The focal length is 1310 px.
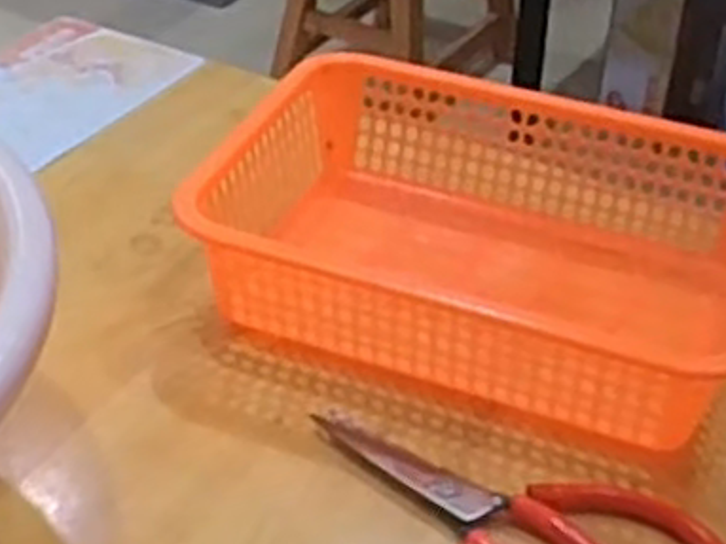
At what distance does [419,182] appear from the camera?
0.777m

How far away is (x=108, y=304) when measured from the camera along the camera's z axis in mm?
670

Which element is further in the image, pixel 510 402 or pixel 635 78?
pixel 635 78

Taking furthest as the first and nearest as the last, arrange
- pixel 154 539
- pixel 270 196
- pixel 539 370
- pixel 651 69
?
pixel 651 69 → pixel 270 196 → pixel 539 370 → pixel 154 539

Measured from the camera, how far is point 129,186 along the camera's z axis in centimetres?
76.0

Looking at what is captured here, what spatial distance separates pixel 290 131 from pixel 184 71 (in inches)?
6.74

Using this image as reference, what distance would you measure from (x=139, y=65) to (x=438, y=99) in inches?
9.81

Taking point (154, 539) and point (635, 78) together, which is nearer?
point (154, 539)

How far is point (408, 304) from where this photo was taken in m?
0.594

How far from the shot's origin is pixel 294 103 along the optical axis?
73.5cm

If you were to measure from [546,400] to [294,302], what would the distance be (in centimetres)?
12.6

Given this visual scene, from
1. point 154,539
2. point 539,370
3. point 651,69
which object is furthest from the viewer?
point 651,69

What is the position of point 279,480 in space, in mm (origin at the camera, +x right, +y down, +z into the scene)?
(-37, 91, 573)

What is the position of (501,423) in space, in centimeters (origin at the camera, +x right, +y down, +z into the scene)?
(6.4, 7.1, 61.8)

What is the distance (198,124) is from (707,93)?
2.063 metres

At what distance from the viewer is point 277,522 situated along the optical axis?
1.815ft

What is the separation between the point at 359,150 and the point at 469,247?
0.092m

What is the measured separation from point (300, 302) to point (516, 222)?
179mm

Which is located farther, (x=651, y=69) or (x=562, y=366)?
(x=651, y=69)

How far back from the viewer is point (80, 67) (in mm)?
884

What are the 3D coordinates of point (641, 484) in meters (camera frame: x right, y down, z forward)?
(0.123, 0.094, 0.588)

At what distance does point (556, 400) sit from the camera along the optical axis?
0.602 m

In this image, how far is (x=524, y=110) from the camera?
29.03 inches
